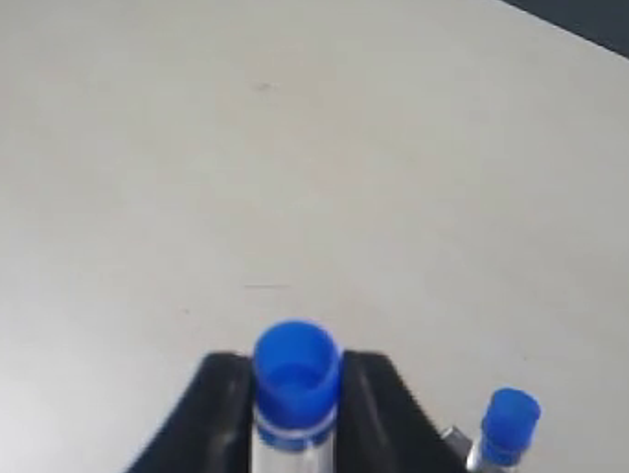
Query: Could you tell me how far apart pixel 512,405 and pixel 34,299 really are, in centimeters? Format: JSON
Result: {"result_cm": 26.8}
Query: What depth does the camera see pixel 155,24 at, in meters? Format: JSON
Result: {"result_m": 0.635}
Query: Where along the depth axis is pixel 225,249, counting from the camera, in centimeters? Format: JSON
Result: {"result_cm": 44.2}
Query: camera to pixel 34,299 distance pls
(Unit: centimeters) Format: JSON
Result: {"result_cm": 42.0}
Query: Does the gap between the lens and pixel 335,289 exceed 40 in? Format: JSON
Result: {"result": false}
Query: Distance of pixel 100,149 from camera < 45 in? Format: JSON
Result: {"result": true}
